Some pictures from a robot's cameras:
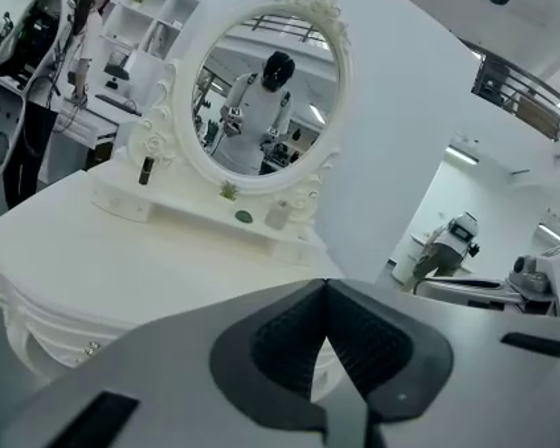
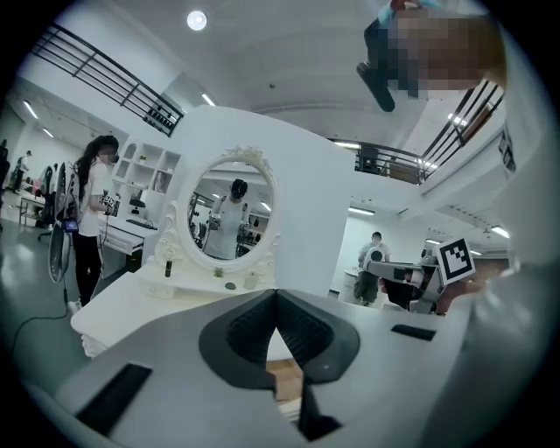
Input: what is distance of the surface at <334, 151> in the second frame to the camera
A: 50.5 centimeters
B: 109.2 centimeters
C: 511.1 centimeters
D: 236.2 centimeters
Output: B
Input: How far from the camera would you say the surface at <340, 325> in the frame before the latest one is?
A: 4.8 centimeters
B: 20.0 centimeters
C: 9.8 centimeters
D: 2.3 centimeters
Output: C
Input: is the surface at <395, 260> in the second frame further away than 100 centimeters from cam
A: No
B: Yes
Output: B
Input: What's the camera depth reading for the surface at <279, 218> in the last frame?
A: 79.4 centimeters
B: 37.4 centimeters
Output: A
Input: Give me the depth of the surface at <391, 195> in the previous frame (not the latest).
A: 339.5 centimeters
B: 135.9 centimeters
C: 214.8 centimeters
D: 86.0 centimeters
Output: D
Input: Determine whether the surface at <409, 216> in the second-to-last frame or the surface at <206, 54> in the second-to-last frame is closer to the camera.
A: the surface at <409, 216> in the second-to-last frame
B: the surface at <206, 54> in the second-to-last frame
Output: B
